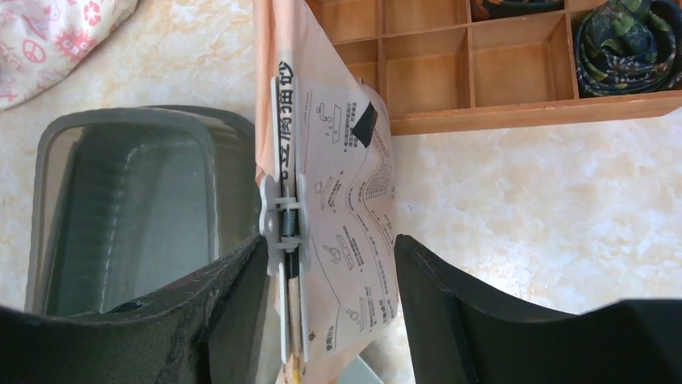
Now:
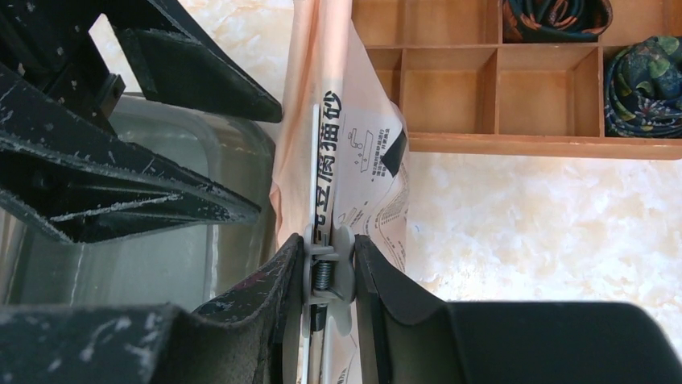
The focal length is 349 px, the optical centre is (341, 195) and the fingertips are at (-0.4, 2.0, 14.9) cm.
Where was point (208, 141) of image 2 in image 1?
[204, 140]
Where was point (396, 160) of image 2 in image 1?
[367, 131]
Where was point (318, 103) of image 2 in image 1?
[275, 75]
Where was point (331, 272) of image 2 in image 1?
[295, 220]
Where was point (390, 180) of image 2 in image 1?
[363, 150]
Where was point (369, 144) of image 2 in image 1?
[338, 117]
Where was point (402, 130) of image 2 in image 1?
[369, 103]
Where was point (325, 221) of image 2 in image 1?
[288, 176]
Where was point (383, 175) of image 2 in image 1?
[355, 146]
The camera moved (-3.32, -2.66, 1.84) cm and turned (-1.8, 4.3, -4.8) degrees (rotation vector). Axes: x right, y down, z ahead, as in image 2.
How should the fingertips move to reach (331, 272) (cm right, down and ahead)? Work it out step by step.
Same point in image 1: (295, 220)
Lens distortion: small
Without the rotation = (295, 220) rotated by (1.8, -4.3, 4.8) degrees = (267, 204)
Parallax in y = 204 - 272 = -68 px
Pixels from centre = 204 - 195 = 9 px
Depth = (focal length * move down - pixels from centre * move ahead) / parallax = (349 * (-2.66) - 9 * 1.84) / (-68) = (-928.34 - 16.56) / (-68) = -944.9 / (-68) = 13.9 cm
Right of the camera = (x - centre x) * depth / focal length = (331 - 341) * 13.9 / 349 = -0.4 cm
Down from the camera = (y - centre y) * depth / focal length = (272 - 195) * 13.9 / 349 = 3.1 cm
From the fingertips = (right, down, depth) - fingertips = (-0.4, 3.1, 13.9) - (-0.4, 2.0, 14.9) = (0.0, 1.1, -1.0) cm
Between the fingers? yes
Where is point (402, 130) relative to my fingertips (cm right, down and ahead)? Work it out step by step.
Same point in image 1: (369, 103)
Lens distortion: small
Without the rotation = (369, 103) rotated by (1.8, -4.3, 4.8) degrees = (351, 93)
Parallax in x = 351 - 402 = -51 px
Pixels from centre = 351 - 341 = 10 px
Depth = (focal length * move right - pixels from centre * move ahead) / parallax = (349 * (-3.32) - 10 * 1.84) / (-51) = (-1158.68 - 18.4) / (-51) = -1177.08 / (-51) = 23.1 cm
Right of the camera = (x - centre x) * depth / focal length = (402 - 341) * 23.1 / 349 = 4.0 cm
Down from the camera = (y - centre y) * depth / focal length = (130 - 195) * 23.1 / 349 = -4.3 cm
From the fingertips = (right, down, depth) - fingertips = (4.0, -4.3, 23.1) - (-0.4, 2.0, 14.9) = (4.4, -6.3, 8.2) cm
Between the fingers? no
